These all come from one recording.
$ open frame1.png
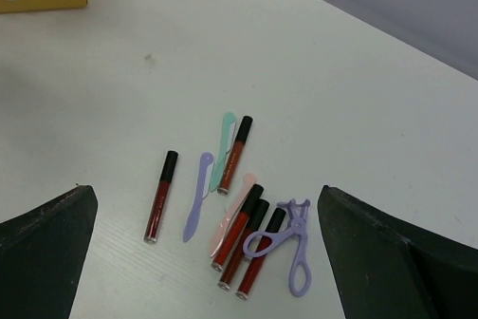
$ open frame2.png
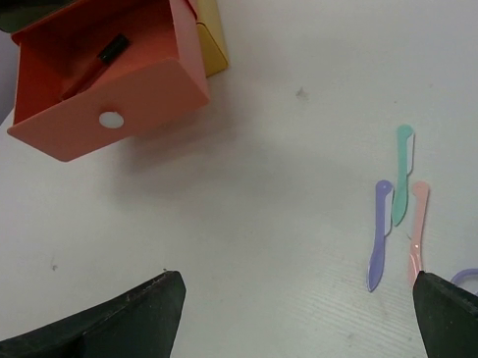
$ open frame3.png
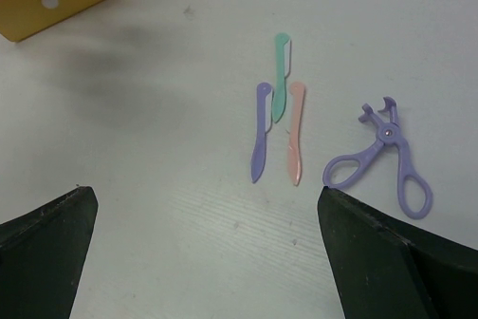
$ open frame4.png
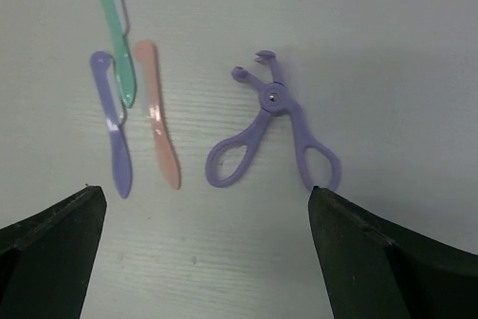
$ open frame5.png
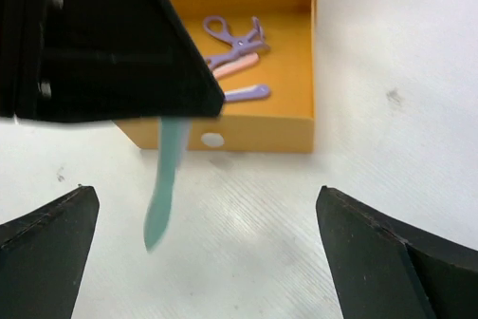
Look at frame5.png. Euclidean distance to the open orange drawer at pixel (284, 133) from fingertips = 190 mm.
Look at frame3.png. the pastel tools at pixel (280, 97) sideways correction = Right 74 mm.
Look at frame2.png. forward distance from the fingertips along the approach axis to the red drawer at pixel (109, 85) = 228 mm.
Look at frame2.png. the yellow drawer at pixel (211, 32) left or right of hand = Left.
